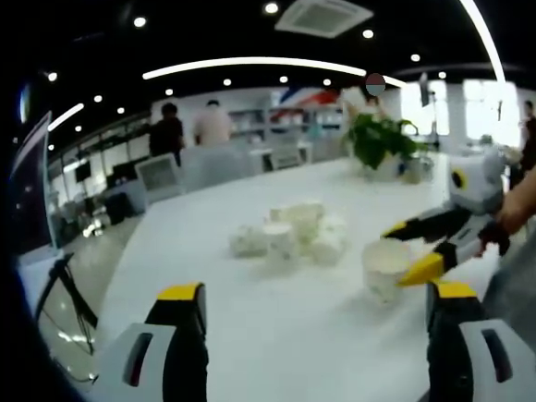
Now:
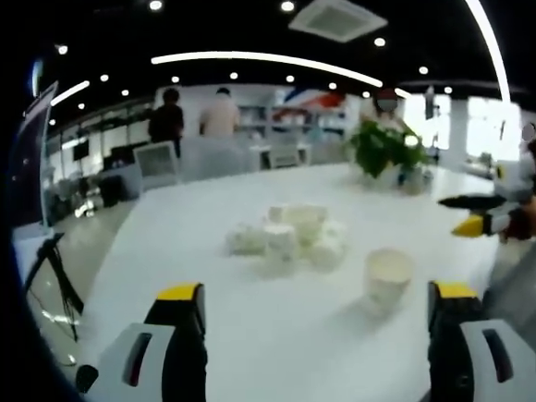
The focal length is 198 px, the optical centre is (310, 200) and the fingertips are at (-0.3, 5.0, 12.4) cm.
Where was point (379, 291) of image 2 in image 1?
[378, 283]
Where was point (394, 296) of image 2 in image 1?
[393, 286]
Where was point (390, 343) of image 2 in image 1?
[393, 334]
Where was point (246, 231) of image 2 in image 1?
[247, 234]
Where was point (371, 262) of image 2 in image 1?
[368, 255]
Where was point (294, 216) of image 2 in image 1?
[292, 215]
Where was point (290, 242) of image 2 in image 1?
[289, 241]
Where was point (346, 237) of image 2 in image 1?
[345, 231]
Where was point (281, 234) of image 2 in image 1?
[279, 234]
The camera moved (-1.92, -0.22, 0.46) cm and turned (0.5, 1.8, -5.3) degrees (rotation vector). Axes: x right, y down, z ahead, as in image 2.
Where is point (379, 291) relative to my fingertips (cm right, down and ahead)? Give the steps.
In image 1: (378, 283)
Lens distortion: too large to triangulate
Depth by eye ≈ 21.8 cm
Right of the camera ≈ 8.6 cm
Down from the camera ≈ 11.3 cm
Offset = (right, down, depth) − fingertips = (8.6, 11.3, 21.8) − (-0.3, 5.0, 12.4) = (8.9, 6.3, 9.4) cm
If I closed now, would that point be between the fingertips? no
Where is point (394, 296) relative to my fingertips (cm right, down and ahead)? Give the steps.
In image 1: (393, 286)
Lens distortion: too large to triangulate
Depth by eye ≈ 21.2 cm
Right of the camera ≈ 10.5 cm
Down from the camera ≈ 12.0 cm
Offset = (right, down, depth) − fingertips = (10.5, 12.0, 21.2) − (-0.3, 5.0, 12.4) = (10.8, 7.0, 8.8) cm
If I closed now, would that point be between the fingertips? no
